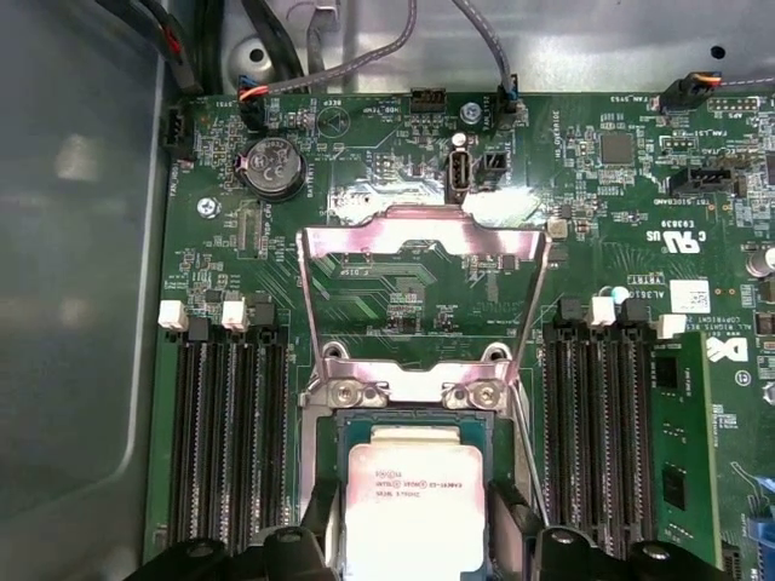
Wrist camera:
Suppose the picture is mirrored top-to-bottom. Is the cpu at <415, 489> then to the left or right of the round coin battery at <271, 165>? Right
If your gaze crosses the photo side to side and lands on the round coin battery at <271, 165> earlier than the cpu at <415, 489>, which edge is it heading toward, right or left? Right
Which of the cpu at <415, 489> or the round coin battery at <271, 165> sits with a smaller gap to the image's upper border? The round coin battery
